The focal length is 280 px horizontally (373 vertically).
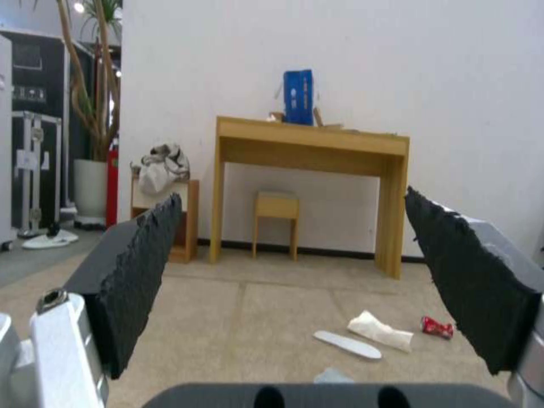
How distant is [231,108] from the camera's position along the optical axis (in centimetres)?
232.0

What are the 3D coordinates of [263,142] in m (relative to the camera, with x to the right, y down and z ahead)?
(-0.069, -0.354, 2.126)

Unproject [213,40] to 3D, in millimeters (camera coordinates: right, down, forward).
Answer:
(-484, -1018, 2286)

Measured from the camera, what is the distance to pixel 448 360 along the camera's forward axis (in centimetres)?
105.8

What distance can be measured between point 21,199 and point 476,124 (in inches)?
143.57

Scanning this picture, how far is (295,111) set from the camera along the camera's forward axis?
1943 mm

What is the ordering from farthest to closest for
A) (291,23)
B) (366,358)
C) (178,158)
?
(291,23)
(178,158)
(366,358)

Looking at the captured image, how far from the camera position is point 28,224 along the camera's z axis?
2.062 m

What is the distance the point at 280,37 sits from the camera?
2291 mm

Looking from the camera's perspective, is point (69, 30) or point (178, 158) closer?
point (178, 158)

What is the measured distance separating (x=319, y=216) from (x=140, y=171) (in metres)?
1.416

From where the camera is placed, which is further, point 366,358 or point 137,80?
point 137,80

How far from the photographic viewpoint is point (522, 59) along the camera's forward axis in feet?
7.602

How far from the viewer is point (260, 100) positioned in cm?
231.8

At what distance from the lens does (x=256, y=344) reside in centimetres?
106.3

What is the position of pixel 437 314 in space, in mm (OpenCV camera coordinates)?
(883, 443, 1461)

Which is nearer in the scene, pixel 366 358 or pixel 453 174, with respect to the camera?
pixel 366 358

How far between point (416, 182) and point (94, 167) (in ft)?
9.276

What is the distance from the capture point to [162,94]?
2.308 meters

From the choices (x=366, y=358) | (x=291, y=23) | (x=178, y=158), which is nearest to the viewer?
(x=366, y=358)

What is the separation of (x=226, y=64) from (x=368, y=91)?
1198 mm

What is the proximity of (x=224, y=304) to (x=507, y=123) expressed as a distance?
2.610m

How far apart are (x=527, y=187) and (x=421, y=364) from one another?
2.200 meters
